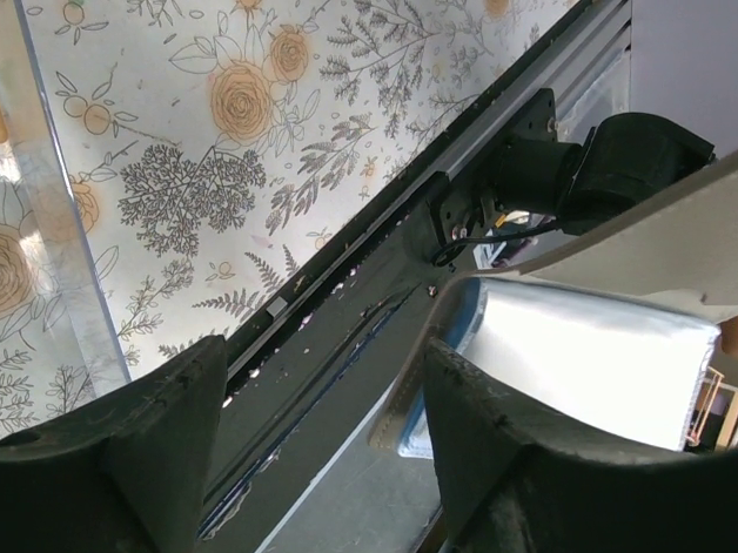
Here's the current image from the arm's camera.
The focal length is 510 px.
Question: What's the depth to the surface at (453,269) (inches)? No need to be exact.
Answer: 18 inches.

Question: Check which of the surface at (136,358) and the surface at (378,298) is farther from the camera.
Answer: The surface at (378,298).

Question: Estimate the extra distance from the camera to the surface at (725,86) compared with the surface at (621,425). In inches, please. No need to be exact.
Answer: 18 inches.

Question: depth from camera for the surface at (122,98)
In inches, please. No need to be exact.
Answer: 9 inches.

